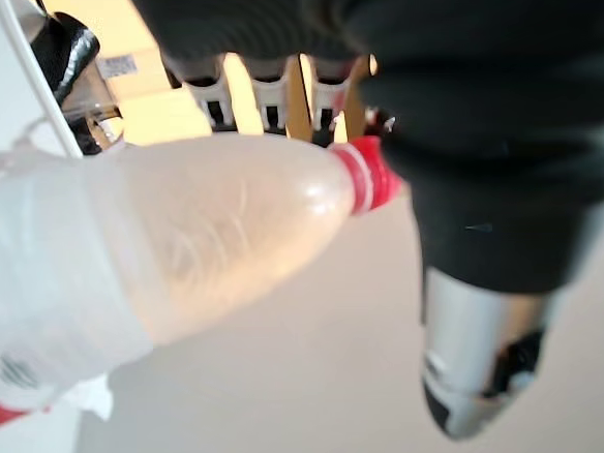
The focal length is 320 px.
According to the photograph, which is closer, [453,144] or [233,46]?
[453,144]

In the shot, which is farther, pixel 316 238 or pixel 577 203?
pixel 316 238

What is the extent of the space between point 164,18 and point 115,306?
64mm

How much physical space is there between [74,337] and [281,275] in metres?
0.04

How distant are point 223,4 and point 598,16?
6.5cm

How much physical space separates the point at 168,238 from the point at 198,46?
0.05m

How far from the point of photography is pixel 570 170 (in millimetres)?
48

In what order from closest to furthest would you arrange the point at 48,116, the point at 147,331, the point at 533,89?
the point at 533,89 < the point at 147,331 < the point at 48,116

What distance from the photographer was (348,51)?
7.8cm

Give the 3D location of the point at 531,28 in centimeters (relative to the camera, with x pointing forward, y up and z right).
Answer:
(4.3, 2.6, 3.0)

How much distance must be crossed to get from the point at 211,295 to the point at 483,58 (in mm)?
65

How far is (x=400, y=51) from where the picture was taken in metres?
0.06

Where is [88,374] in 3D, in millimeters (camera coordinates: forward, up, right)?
(67, -32, -45)

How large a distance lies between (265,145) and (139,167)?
0.102ft

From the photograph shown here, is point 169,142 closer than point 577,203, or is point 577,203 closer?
point 577,203

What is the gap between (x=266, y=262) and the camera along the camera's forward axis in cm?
7.8

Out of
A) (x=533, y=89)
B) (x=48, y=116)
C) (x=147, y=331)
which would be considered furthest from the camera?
(x=48, y=116)

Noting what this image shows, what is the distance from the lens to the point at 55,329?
0.201 ft

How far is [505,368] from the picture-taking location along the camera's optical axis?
0.221 feet

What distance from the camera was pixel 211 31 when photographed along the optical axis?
0.08 metres

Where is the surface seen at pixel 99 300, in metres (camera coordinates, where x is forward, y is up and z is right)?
(0.063, -0.015, -0.039)

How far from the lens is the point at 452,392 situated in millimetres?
74

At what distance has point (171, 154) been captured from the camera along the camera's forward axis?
0.08 metres
